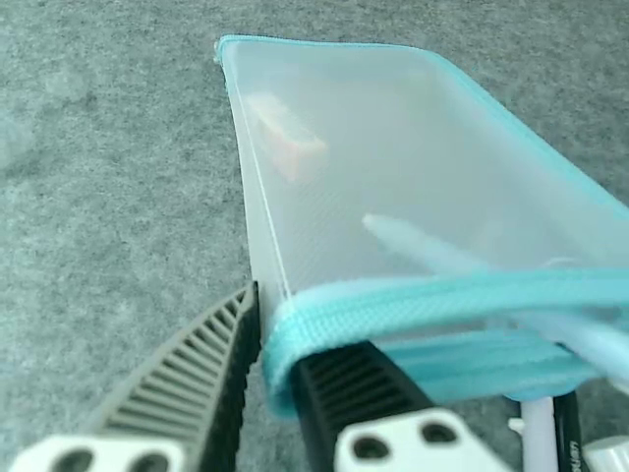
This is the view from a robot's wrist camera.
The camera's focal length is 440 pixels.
Operator: What's the distance between the pale orange eraser near [287, 136] and the pouch near [393, 158]? No need to be exact. Write numbers in words.
Robot: fifty-one millimetres
Operator: Depth ordering question: the pouch near [393, 158] in front of point [471, 372] relative to the camera? Return a boolean.
Robot: false
Operator: What's the spatial distance between point [40, 197] and point [386, 425]? No need to be exact. Write numbers in words.
Robot: two hundred six millimetres
Operator: Point [216, 29] from point [503, 314], distance? No need to be exact. Write numbers in words.
Robot: two hundred forty-five millimetres
Operator: What's the z-distance of point [216, 29] from the camera? No need to be exact. Write numbers in words.
Robot: two hundred seventy-seven millimetres
